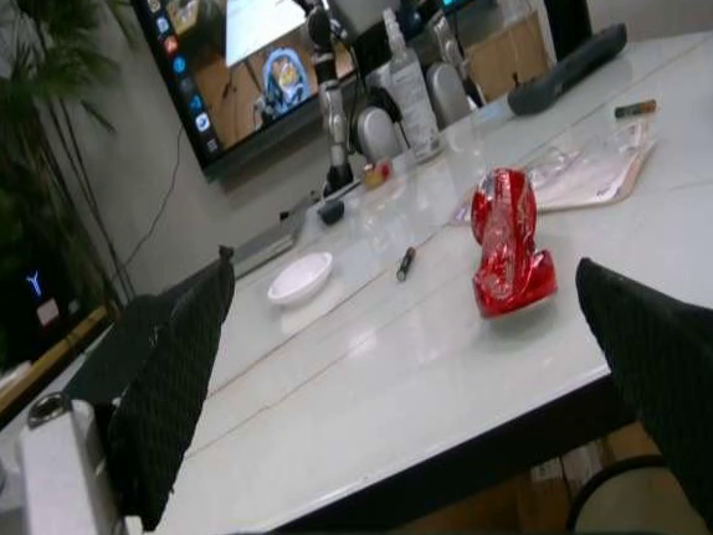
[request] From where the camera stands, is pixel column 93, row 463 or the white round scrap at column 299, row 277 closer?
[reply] Pixel column 93, row 463.
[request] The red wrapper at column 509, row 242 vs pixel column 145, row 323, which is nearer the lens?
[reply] Pixel column 145, row 323.
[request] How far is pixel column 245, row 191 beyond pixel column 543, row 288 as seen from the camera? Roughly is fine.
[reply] 231 cm.
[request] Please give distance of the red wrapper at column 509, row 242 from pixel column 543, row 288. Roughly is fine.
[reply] 4 cm.
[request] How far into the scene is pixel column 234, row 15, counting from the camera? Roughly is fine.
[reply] 220 cm.
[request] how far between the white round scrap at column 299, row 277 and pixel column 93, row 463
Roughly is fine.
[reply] 49 cm.
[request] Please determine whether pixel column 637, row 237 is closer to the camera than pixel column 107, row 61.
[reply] Yes.
